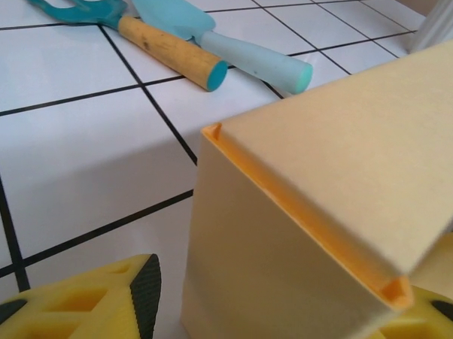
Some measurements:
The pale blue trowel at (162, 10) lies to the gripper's left.
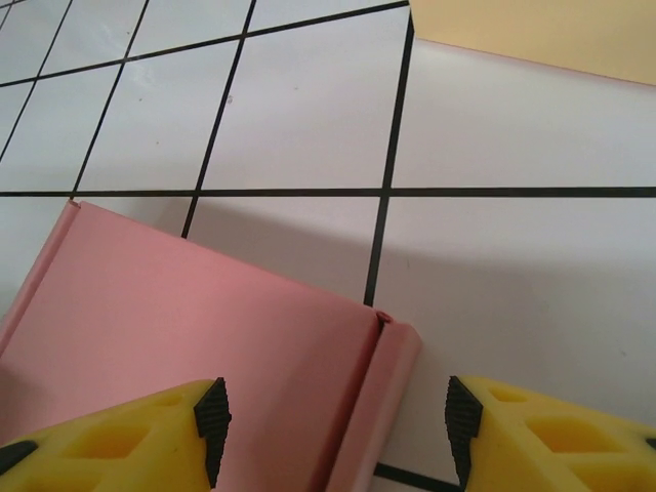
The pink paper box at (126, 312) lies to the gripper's left.
